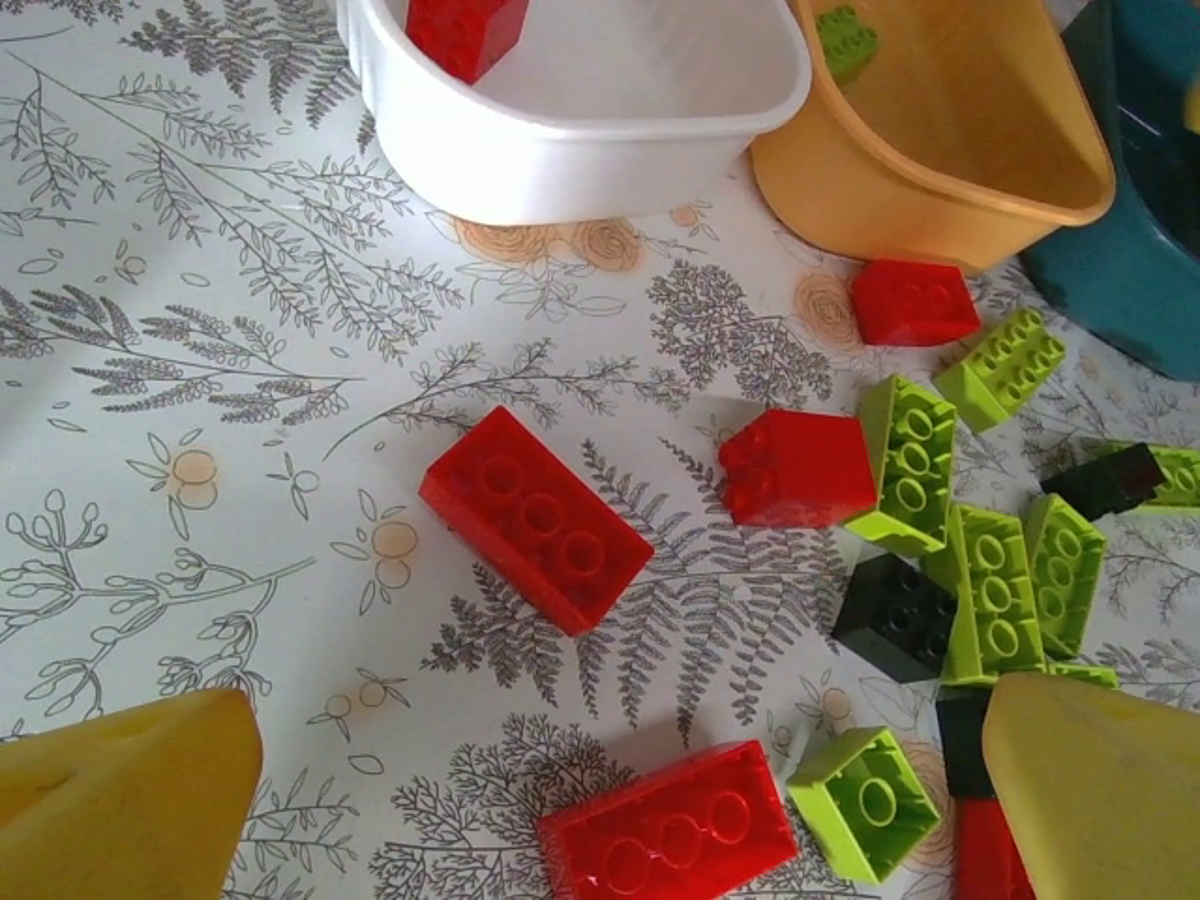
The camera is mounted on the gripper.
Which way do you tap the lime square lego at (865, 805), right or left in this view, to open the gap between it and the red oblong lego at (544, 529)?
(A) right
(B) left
A
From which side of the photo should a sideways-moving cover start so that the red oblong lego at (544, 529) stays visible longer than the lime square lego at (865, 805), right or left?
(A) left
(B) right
B
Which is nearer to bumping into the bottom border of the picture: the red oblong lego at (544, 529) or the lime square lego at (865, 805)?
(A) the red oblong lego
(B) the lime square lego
B
